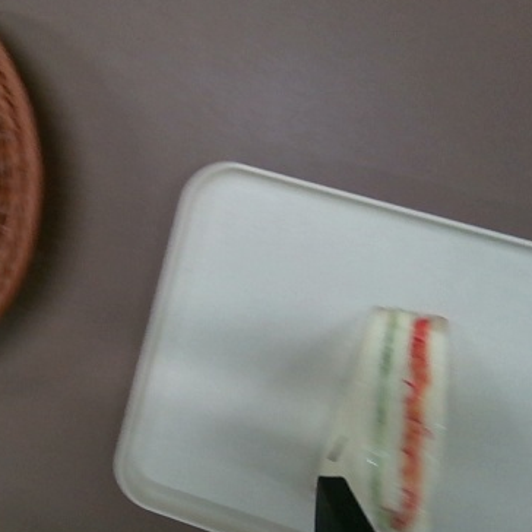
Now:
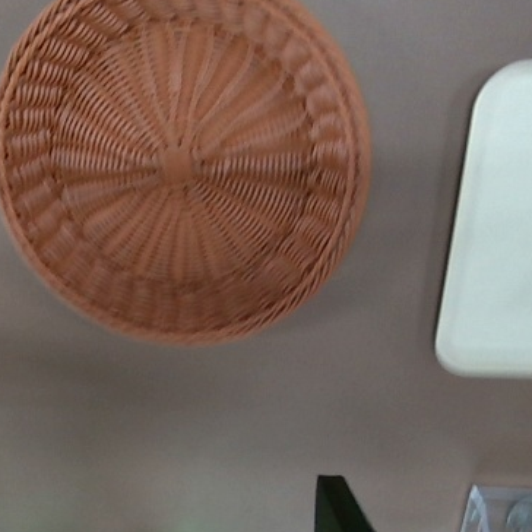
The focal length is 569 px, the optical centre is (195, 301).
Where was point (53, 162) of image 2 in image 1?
out of view
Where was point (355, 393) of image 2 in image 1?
[31, 499]
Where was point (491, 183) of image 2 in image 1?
[200, 291]
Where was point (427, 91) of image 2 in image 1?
[146, 170]
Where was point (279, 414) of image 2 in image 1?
out of view
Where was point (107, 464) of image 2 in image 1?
out of view
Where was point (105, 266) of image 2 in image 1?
out of view
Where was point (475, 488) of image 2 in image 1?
out of view
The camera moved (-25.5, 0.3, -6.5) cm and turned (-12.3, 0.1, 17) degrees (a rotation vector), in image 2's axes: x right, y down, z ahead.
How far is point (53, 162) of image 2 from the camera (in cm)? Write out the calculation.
In image 1: out of view, so can't triangulate
Depth by eye ≈ 48.0 cm
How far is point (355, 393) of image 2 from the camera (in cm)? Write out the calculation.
In image 1: (31, 499)
Lens distortion: small
Without the rotation = (31, 499) rotated by (12.3, -0.1, -17) degrees = (83, 408)
Shift in x = 83 − 355 = -272 px
Pixels from centre = 83 − 195 = -112 px
Depth = (focal length × move right − pixels from centre × move ahead) / shift = (569 × (-25.5) − (-112) × (-6.5)) / (-272) = (-14509.5 − 728) / (-272) = -15237.5 / (-272) = 56.0 cm
